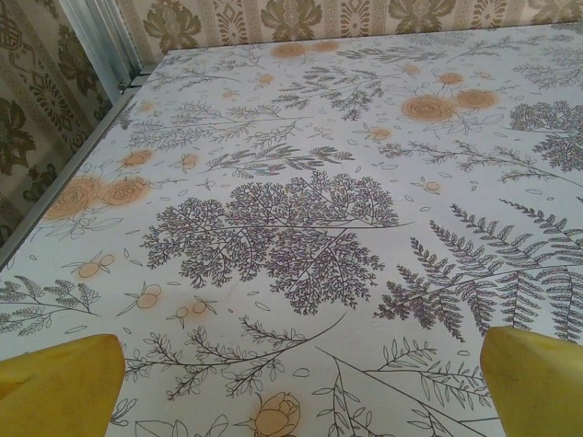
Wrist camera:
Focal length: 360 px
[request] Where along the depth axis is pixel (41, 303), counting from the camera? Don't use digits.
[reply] Twenty centimetres.
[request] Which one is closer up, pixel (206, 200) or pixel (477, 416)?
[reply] Pixel (477, 416).
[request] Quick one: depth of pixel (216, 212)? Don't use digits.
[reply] Twenty-three centimetres.
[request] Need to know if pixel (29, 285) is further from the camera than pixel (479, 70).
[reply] No.
